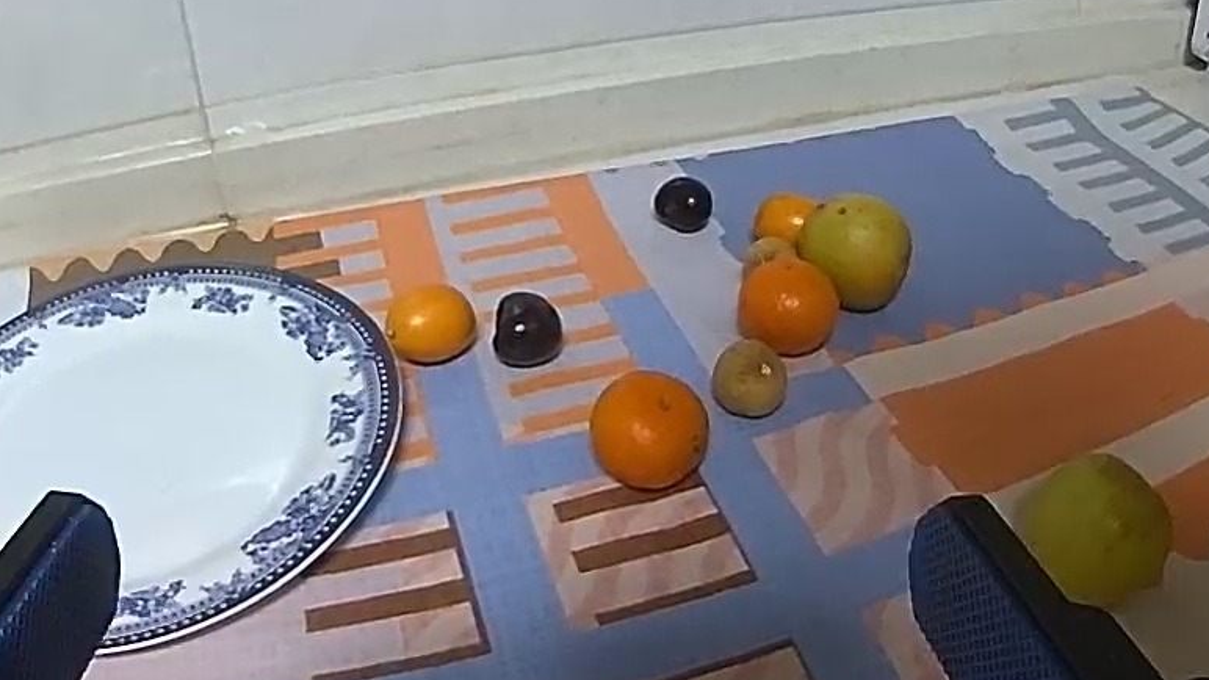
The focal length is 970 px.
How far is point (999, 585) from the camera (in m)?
0.085
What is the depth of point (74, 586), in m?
0.094
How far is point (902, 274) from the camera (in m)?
0.387
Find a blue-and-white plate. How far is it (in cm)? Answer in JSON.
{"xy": [224, 411], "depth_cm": 36.7}
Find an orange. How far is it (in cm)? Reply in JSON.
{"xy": [650, 425], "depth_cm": 30.9}
